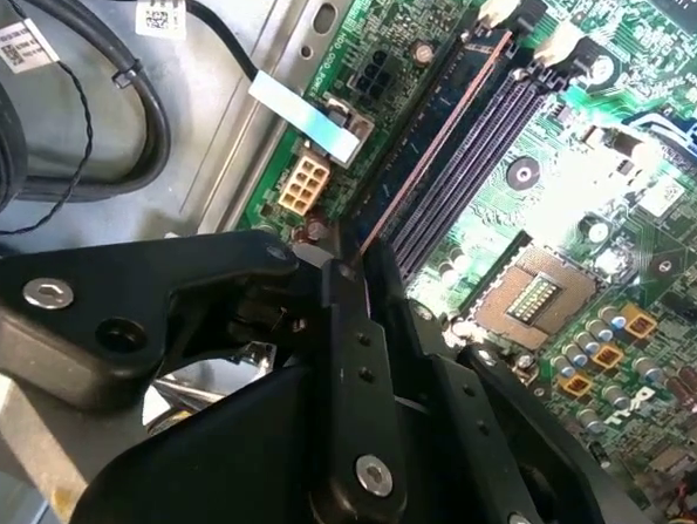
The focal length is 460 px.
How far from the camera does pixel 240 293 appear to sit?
100 millimetres

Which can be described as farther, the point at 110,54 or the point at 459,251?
the point at 459,251

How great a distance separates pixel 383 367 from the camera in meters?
0.09

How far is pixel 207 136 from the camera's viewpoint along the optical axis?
6.62 inches

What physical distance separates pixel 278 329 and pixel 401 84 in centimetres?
8.9

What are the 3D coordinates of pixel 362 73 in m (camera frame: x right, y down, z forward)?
(0.004, -0.059, 0.144)

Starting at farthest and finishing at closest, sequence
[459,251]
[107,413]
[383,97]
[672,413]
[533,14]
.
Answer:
[672,413]
[459,251]
[383,97]
[533,14]
[107,413]

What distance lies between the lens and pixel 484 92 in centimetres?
14.9

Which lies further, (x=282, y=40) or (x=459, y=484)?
(x=282, y=40)

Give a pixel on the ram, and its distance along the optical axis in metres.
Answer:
(426, 149), 0.132 metres

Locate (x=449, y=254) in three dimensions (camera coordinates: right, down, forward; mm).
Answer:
(38, -3, 178)

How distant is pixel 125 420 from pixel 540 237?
0.16 metres

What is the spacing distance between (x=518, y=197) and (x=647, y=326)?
8.3 centimetres

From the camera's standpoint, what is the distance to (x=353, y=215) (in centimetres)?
16.0

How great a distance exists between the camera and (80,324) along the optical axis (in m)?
0.07

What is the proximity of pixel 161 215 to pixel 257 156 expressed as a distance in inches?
1.85

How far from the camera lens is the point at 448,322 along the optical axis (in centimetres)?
19.2

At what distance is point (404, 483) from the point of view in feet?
0.21
